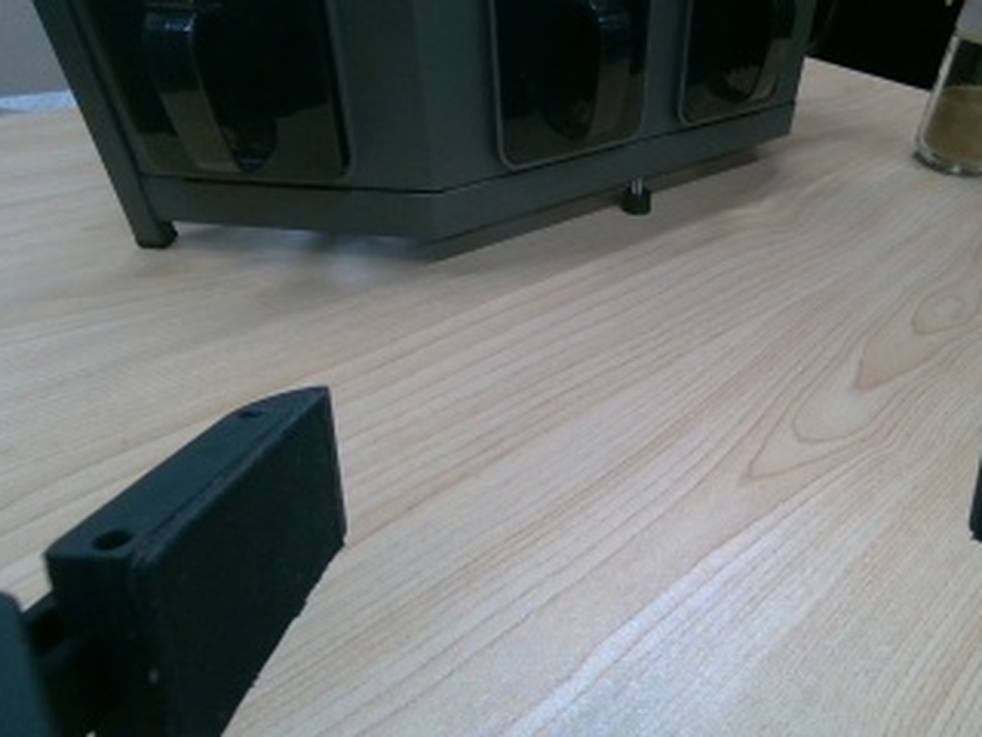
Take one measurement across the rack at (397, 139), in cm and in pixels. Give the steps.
Real size: about 38.8 cm
Edges: (87, 124), (790, 124)
Size in the image = 790 - 87 = 703 px
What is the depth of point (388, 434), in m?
0.23
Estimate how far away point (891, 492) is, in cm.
22.0
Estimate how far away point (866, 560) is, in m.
0.20
